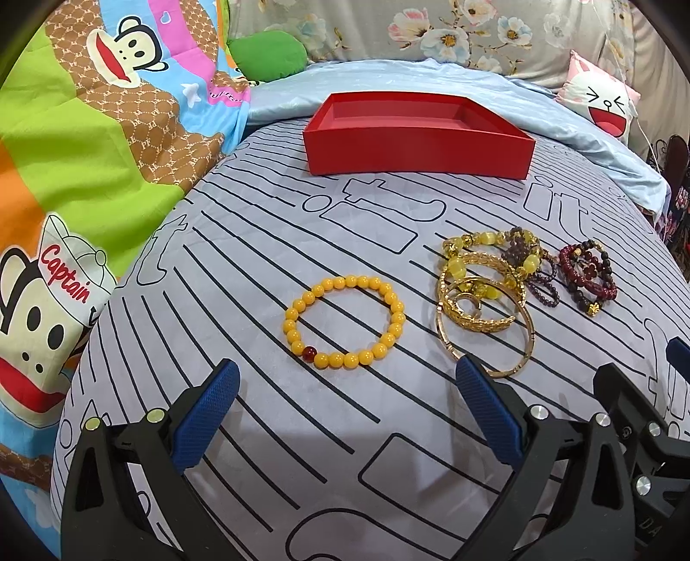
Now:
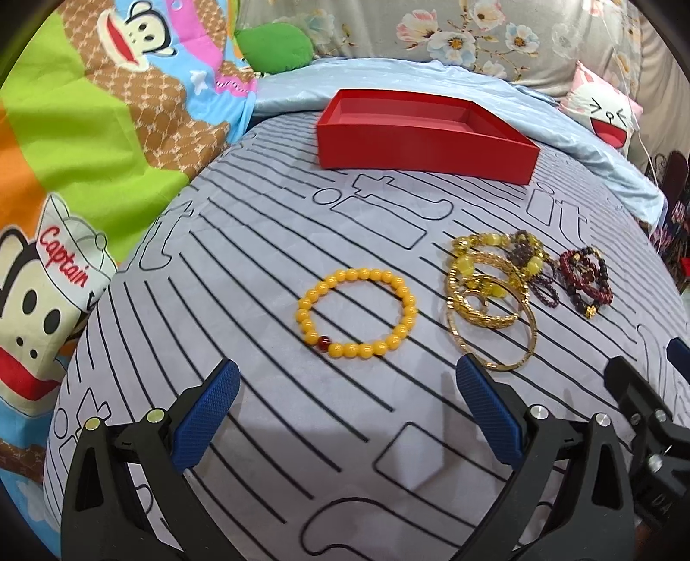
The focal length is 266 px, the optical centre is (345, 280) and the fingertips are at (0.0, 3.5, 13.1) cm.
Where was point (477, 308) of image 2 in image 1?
[470, 313]
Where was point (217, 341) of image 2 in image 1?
[209, 353]
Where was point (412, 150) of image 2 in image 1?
[404, 151]
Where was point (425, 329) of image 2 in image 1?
[414, 336]
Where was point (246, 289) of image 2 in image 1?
[236, 301]
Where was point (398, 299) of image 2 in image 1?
[386, 306]
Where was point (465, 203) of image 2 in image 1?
[459, 202]
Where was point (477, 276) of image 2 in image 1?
[470, 278]
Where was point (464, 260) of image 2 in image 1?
[455, 261]
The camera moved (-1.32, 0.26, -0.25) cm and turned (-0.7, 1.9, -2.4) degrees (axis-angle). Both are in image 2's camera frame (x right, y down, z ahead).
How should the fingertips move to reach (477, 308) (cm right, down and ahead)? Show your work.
In image 1: (470, 313)
Lens distortion: too large to triangulate
Estimated depth ≈ 14.7 cm
Right of the camera ≈ 8.1 cm
Down from the camera ≈ 1.7 cm
From the fingertips = (right, down, depth) - fingertips = (8.1, 1.7, 14.7) - (0.0, 3.5, 13.1) = (8.1, -1.8, 1.6) cm
Between the fingers? no
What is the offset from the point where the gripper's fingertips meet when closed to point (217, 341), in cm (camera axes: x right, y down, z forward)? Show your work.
In image 1: (209, 353)
Lens distortion: too large to triangulate
Estimated depth ≈ 13.8 cm
Right of the camera ≈ -7.3 cm
Down from the camera ≈ 3.5 cm
From the fingertips = (right, down, depth) - fingertips = (-7.3, 3.5, 13.8) - (0.0, 3.5, 13.1) = (-7.3, 0.0, 0.7) cm
Between the fingers? no
